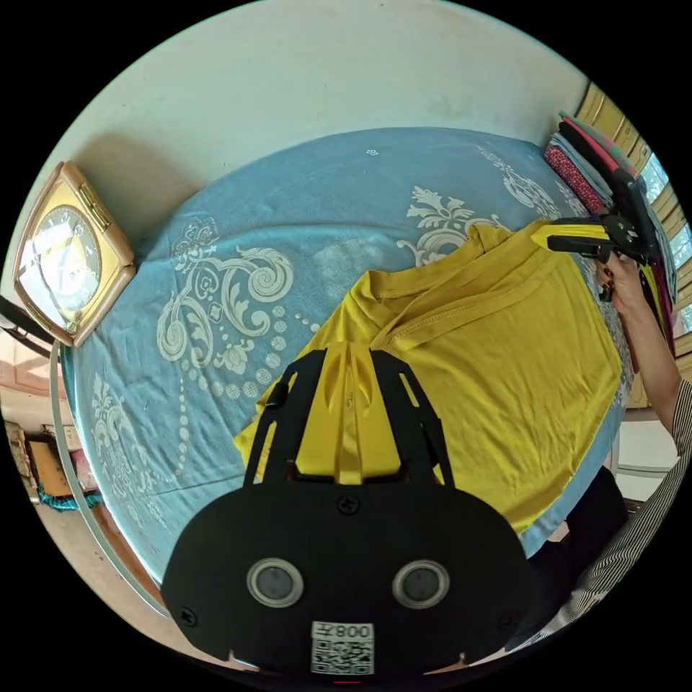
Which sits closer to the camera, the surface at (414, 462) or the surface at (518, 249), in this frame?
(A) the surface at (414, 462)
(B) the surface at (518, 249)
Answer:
A
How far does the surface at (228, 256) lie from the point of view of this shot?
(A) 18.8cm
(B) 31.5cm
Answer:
B
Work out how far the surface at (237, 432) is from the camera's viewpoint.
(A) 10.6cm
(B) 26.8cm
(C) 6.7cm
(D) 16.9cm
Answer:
B
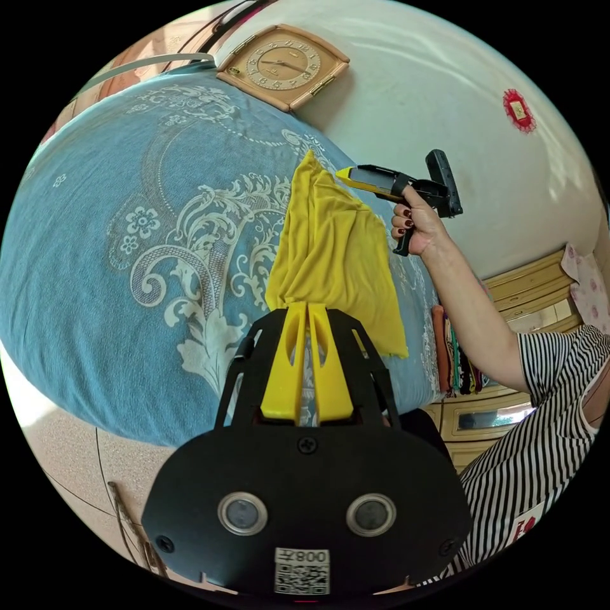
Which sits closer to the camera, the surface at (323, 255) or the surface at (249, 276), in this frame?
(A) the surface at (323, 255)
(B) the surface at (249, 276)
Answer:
B
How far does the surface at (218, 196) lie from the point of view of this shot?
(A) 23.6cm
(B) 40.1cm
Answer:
A
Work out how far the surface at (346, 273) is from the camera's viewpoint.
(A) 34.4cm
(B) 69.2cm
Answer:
A
